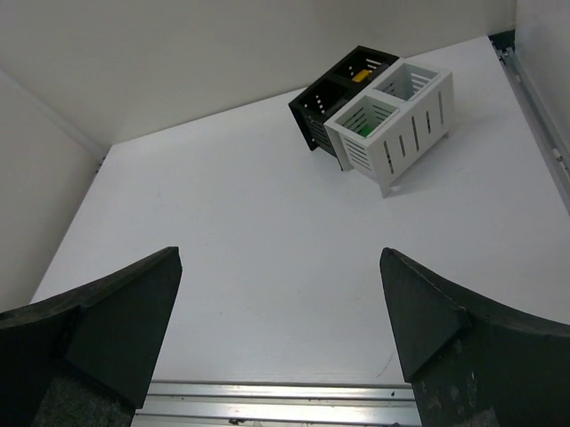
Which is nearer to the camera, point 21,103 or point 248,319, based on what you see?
point 248,319

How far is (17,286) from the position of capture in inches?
33.78

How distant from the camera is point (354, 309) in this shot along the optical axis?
1.716ft

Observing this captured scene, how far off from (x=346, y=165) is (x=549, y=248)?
0.35 m

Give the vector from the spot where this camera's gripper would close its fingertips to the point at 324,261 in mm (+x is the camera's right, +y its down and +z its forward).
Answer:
(59, 66, 438)

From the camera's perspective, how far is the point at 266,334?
1.810ft

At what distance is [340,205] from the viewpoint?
0.64 meters

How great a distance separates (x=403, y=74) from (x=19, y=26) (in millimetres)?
887

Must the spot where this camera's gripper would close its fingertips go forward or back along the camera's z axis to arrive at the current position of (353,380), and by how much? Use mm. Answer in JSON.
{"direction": "forward", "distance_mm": 319}

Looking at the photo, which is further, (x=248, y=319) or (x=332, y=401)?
(x=248, y=319)

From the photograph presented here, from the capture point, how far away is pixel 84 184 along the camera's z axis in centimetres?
107.8

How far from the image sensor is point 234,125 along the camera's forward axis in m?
0.92

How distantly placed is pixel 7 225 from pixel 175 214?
448 millimetres

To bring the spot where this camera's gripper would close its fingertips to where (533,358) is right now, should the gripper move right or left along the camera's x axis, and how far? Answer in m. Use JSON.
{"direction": "right", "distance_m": 0.044}

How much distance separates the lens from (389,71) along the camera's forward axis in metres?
0.60

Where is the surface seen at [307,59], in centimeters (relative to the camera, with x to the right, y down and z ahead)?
(3.6, -36.5, 83.5)

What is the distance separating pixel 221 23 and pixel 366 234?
574 millimetres

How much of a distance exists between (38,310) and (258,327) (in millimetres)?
511

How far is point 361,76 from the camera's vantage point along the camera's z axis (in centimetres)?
68.8

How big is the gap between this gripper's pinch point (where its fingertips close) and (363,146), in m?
0.41

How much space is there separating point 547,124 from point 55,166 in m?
1.20

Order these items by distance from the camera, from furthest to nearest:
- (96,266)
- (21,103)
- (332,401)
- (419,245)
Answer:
(21,103) → (96,266) → (419,245) → (332,401)

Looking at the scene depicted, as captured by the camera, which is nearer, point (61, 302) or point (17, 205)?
point (61, 302)

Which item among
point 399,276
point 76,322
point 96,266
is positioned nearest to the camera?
point 76,322

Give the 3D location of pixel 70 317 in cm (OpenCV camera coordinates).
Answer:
(-5.0, 2.4, 7.8)

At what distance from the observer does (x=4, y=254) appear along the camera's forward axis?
0.84 m

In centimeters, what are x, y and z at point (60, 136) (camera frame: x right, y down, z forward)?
(-69.7, -22.3, 103.5)
